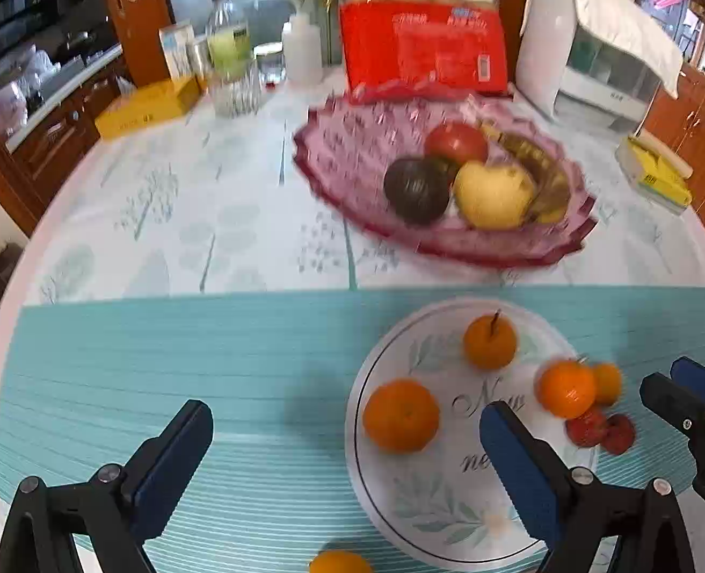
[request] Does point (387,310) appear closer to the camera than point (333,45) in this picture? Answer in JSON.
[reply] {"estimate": true}
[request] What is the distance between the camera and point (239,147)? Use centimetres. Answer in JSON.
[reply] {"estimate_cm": 37.7}
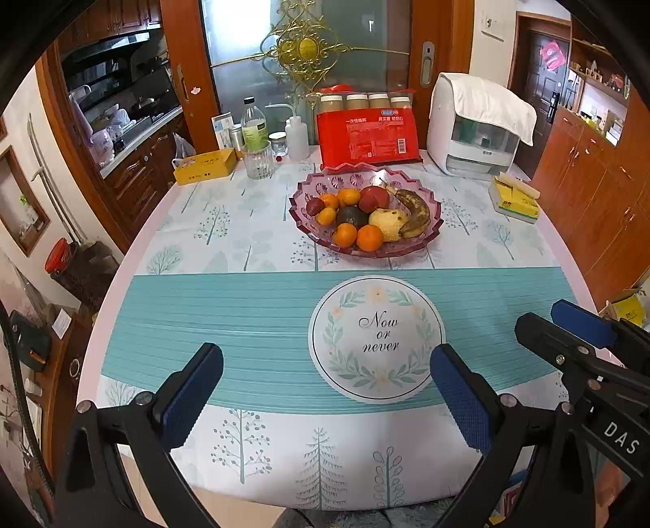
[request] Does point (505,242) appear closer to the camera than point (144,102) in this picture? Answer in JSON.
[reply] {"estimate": true}
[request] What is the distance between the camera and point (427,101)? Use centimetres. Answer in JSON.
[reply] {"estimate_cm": 59.1}
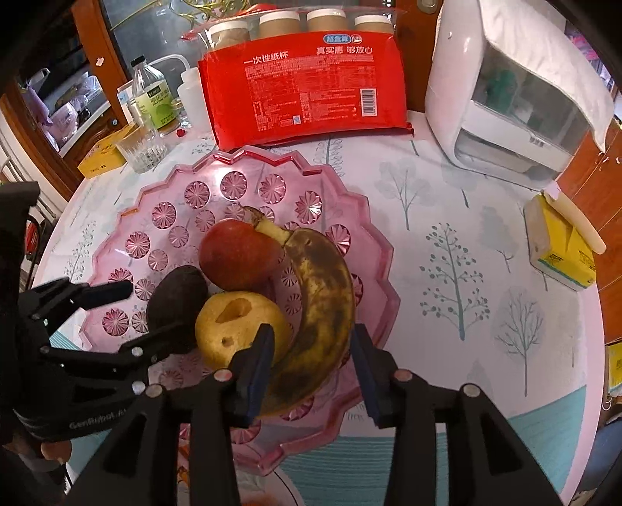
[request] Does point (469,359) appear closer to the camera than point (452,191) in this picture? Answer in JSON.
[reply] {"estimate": true}
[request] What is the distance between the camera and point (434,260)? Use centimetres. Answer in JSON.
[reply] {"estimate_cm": 22.4}
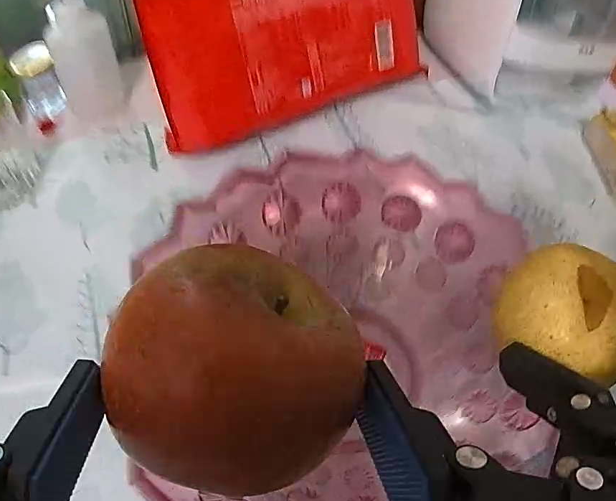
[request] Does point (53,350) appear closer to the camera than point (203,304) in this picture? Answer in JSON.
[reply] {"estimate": false}
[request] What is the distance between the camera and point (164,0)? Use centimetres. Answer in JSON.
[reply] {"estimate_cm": 27.2}
